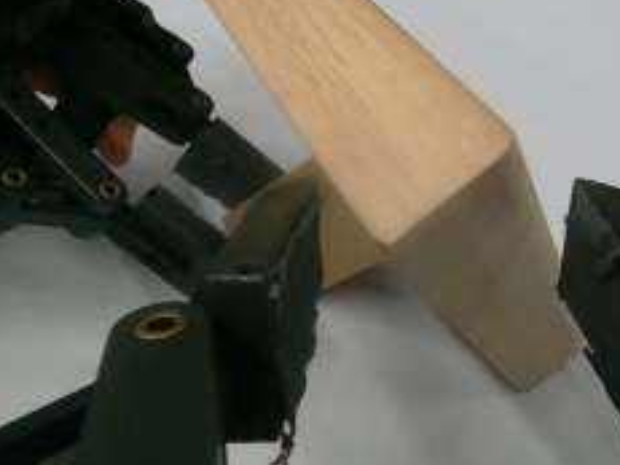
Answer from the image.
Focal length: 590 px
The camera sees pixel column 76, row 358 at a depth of 21.5 cm.
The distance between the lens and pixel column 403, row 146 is 9.4 cm.
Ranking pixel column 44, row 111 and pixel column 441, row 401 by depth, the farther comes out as pixel column 441, row 401.
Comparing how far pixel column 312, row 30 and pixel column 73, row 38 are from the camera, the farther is pixel column 73, row 38.
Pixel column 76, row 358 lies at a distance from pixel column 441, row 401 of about 12.6 cm.
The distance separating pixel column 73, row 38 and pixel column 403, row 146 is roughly 13.3 cm.
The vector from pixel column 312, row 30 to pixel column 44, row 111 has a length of 8.3 cm.
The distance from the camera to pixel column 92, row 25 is 18.7 cm.
